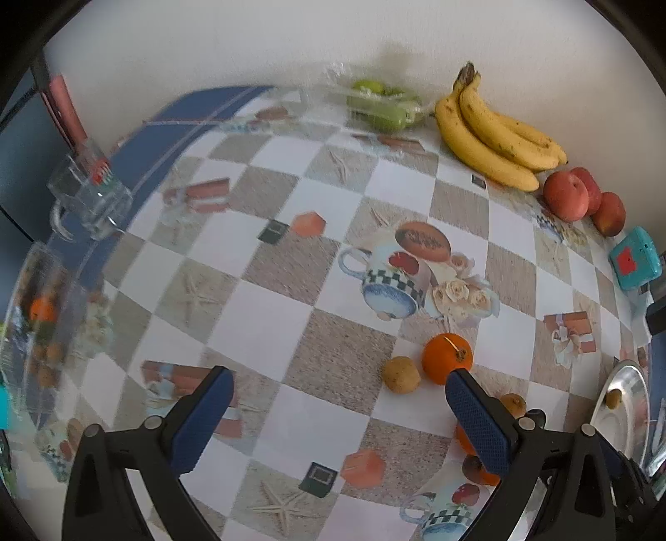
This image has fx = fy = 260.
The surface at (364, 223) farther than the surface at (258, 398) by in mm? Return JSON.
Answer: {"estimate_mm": 60}
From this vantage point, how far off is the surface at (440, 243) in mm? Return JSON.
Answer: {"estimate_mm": 218}
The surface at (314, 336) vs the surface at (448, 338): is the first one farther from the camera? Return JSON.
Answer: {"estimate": true}
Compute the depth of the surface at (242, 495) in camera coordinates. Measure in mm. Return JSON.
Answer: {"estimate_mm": 133}
